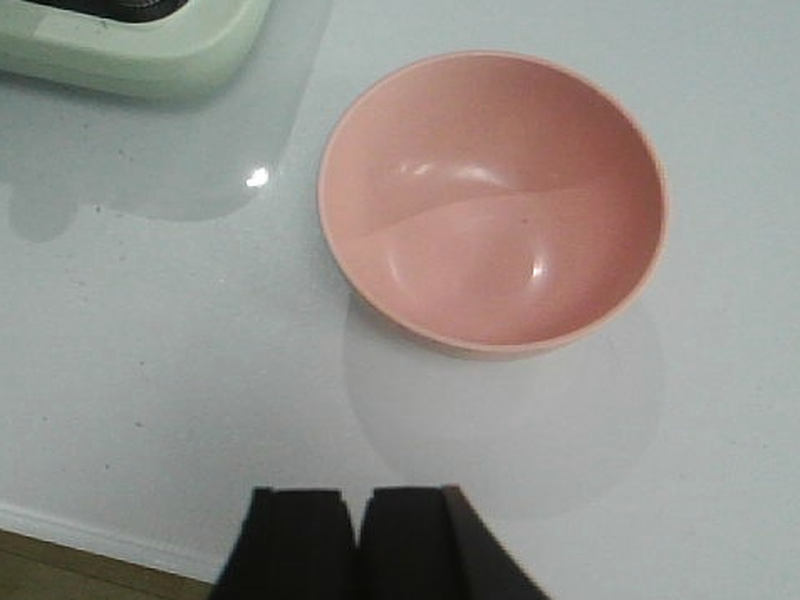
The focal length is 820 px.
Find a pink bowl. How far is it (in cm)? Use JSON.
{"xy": [490, 190], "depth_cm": 37.3}
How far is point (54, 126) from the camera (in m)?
0.400
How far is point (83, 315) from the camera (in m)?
0.361
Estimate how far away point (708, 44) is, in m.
0.420
